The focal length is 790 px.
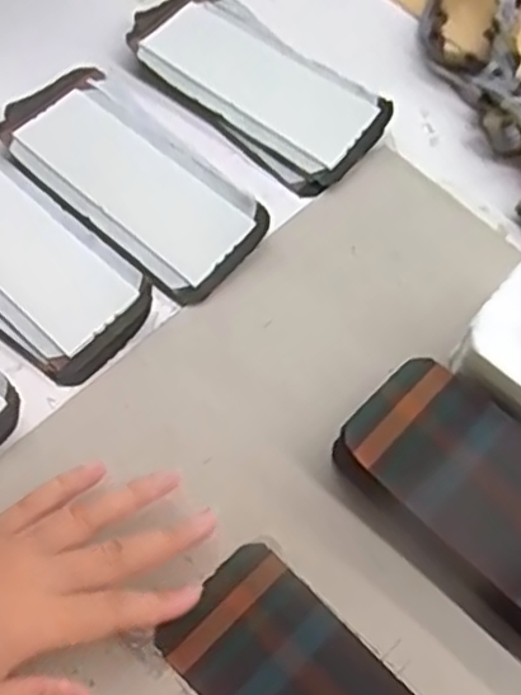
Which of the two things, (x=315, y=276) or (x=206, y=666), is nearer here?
(x=206, y=666)

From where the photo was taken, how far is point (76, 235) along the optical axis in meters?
0.45

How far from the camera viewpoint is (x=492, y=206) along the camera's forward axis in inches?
19.19

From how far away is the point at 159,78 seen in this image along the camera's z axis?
514 mm

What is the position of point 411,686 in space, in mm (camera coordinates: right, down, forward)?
(70, 157, 354)

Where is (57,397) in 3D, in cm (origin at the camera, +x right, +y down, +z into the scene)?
(-10.7, 2.6, 41.1)

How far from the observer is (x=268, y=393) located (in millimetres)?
422

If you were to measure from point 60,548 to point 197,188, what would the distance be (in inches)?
8.99

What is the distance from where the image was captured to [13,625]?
0.31 m

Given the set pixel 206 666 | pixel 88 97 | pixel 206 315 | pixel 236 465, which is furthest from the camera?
pixel 88 97

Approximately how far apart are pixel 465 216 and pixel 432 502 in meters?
0.19

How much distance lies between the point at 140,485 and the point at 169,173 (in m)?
0.20

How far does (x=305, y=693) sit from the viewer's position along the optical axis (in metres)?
0.35

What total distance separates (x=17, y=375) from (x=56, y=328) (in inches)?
1.29

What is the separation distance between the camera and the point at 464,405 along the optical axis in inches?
15.46

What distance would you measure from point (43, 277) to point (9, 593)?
0.599 feet

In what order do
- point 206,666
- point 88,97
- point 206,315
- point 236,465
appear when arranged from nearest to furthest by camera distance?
point 206,666, point 236,465, point 206,315, point 88,97

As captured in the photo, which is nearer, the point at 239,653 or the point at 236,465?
the point at 239,653

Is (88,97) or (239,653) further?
(88,97)

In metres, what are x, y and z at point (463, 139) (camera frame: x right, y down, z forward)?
(0.125, -0.128, 0.514)

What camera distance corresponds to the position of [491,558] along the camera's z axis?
0.36m

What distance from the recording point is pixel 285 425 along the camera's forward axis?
41.3 cm

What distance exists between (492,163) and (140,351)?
24.8 centimetres
